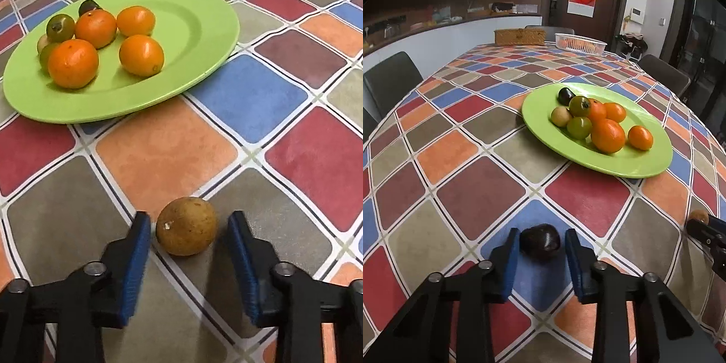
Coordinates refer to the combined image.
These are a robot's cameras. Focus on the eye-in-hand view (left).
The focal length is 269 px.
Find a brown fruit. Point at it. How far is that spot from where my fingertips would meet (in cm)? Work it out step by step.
Where the fingertips would meet: at (191, 220), depth ≈ 12.9 cm
Brown fruit: at (186, 226), depth ≈ 10.8 cm
Forward = object depth - fingertip depth = 10.8 - 12.9 = -2.1 cm
Right of the fingertips ≈ -0.2 cm
Down from the fingertips ≈ -0.3 cm
Straight-line distance = √(forward² + right² + down²) = √((-2.1)² + (-0.2)² + (-0.3)²) = 2.1 cm
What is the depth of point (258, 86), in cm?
18.7
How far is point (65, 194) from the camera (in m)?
0.15
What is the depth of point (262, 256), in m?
0.09
